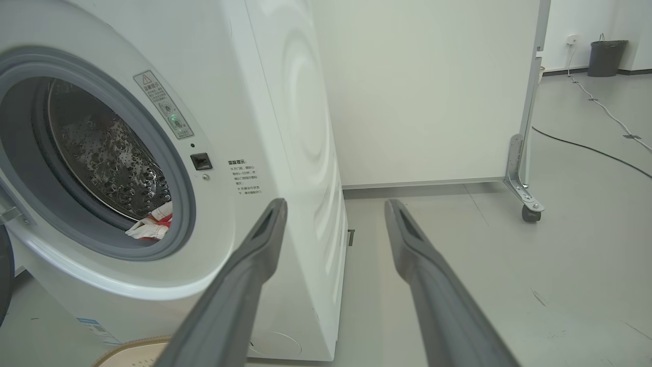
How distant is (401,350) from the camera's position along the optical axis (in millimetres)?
502

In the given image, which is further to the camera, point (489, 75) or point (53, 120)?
point (489, 75)

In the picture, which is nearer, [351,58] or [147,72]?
[147,72]

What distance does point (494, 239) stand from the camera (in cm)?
71.9

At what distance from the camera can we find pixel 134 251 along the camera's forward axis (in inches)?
16.06

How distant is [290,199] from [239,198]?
0.202 feet

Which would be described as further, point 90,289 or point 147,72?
point 90,289

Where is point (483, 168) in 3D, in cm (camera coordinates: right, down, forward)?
(54.7, -4.6, 86.0)

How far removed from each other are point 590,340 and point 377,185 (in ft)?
2.21

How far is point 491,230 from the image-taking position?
757 millimetres

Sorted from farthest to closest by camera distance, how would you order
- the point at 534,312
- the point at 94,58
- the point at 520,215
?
the point at 520,215, the point at 534,312, the point at 94,58

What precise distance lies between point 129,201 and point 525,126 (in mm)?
1072

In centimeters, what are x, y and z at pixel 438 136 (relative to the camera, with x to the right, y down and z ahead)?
(37.2, -15.1, 82.2)

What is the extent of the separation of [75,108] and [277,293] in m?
0.50

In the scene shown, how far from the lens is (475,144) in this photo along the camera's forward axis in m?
0.82

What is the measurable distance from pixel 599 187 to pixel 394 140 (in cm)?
73.0

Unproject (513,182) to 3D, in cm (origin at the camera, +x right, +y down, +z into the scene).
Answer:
(63.8, 0.0, 83.9)

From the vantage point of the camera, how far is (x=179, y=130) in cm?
28.6

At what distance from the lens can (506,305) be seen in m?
0.55

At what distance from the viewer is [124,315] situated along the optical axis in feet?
1.56

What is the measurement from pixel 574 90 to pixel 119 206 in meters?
2.64

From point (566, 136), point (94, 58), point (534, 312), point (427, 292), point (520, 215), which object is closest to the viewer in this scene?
point (427, 292)

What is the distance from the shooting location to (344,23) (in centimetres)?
69.0
